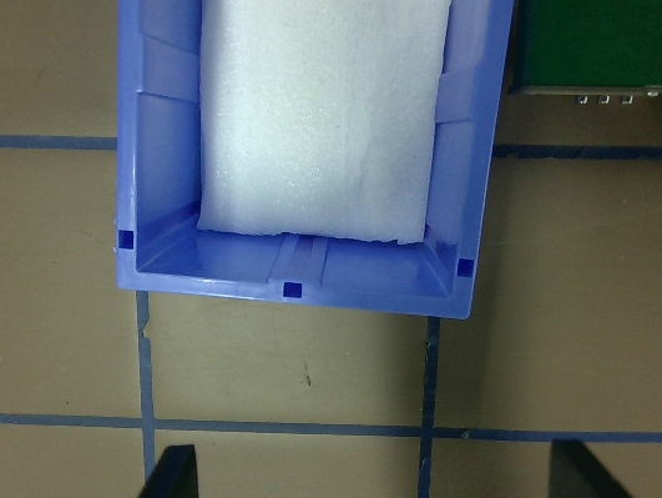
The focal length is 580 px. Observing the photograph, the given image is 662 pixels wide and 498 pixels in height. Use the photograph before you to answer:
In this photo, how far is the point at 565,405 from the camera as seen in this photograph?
1.597 feet

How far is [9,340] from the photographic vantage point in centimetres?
47.8

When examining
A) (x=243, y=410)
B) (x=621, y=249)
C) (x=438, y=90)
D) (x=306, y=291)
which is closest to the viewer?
(x=306, y=291)

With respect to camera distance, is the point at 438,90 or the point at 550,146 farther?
the point at 550,146

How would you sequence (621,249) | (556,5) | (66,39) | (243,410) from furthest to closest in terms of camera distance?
(243,410) > (621,249) > (66,39) > (556,5)

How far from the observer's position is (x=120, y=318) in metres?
0.473

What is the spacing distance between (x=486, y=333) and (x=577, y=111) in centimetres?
18.5

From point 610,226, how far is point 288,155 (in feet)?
0.842

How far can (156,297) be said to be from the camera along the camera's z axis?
469mm

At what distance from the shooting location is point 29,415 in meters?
0.493

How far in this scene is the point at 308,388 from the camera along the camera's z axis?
0.485 metres

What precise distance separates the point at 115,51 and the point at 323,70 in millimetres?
160

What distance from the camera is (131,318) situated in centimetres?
47.3

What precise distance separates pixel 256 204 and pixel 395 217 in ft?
0.330

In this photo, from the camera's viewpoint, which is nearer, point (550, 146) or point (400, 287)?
point (400, 287)

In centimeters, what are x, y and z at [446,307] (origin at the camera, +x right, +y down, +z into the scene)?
(6.5, 3.3, 32.5)

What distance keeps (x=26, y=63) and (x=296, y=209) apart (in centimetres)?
23.1

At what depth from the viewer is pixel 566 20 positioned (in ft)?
1.167

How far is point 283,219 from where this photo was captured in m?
0.415

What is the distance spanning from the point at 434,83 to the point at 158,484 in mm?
333

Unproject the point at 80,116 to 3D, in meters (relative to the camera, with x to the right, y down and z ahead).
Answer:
(-0.190, -0.101, 0.437)

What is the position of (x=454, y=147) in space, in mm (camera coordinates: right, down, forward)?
(74, -61, 349)

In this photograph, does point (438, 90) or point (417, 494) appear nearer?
point (438, 90)
